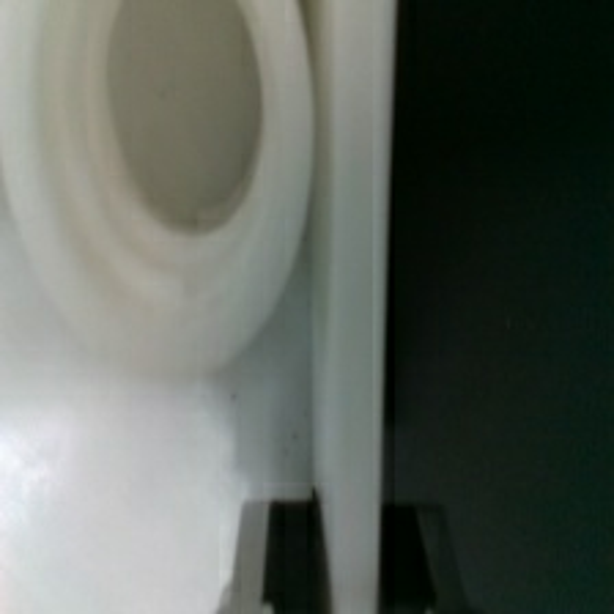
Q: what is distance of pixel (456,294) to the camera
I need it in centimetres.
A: Relative to the camera, pixel (456,294) sits at a depth of 12.0 cm.
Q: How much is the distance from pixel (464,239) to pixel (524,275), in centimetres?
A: Between pixel (464,239) and pixel (524,275), the distance is 1.9 cm.
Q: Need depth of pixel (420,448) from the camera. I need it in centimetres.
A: In this image, the depth of pixel (420,448) is roughly 12.5 cm.
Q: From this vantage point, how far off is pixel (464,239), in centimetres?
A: The depth of pixel (464,239) is 11.8 cm.
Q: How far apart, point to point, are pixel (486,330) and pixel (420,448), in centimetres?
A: The distance of pixel (486,330) from pixel (420,448) is about 2.6 cm.
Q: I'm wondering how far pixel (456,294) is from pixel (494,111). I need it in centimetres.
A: Measured point to point, pixel (494,111) and pixel (456,294) are 2.9 cm apart.
